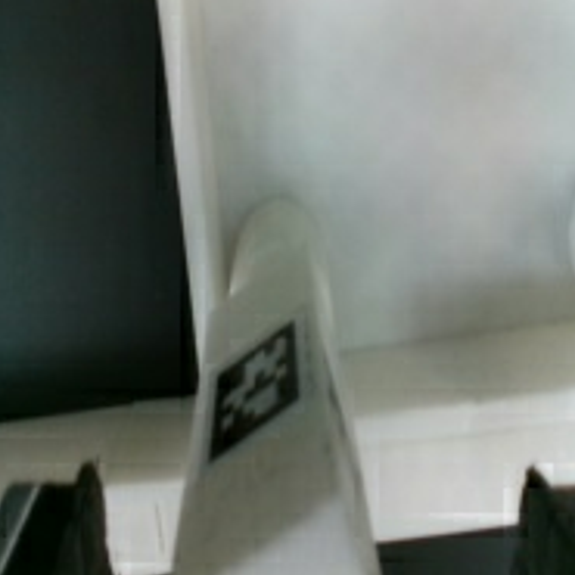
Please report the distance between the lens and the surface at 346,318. approximately 17.7 cm
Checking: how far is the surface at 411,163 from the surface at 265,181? approximately 4.9 cm
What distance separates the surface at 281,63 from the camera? approximately 15.7 cm
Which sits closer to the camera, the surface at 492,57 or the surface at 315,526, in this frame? the surface at 315,526
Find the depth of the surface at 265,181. approximately 16.6 cm
